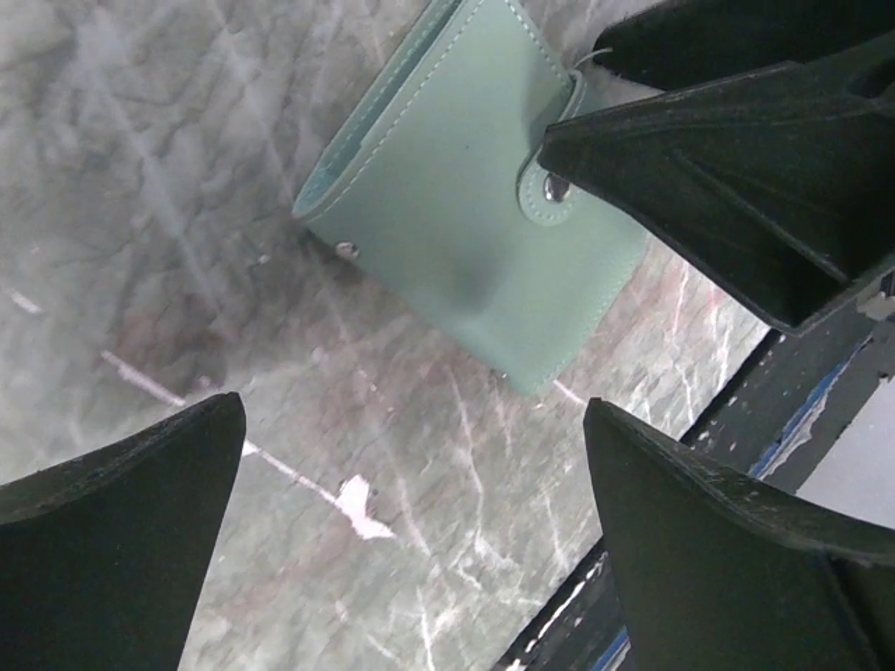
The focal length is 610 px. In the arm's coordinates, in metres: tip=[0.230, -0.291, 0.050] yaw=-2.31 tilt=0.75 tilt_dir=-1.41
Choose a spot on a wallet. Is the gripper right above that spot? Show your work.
Wallet: at (501, 250)
Where the gripper would land: (352, 361)
Offset right in the image ≈ 0.041 m
Offset up in the image ≈ 0.033 m
Image right, in the arm's axes = (cos(yaw), sin(yaw)) = (cos(-2.31), sin(-2.31)) = (-0.674, -0.739)
Image up, in the arm's axes = (-sin(yaw), cos(yaw)) = (0.739, -0.674)
Move = offset right × image right + offset up × image up = 0.041 × (-0.674, -0.739) + 0.033 × (0.739, -0.674) = (-0.003, -0.053) m
New position = tip + move = (0.230, -0.291) + (-0.003, -0.053) = (0.227, -0.344) m
Length of the move = √((-0.003)² + (-0.053)²) = 0.053 m
Lined up (within 0.02 m)? 0.053 ≥ 0.02, so no
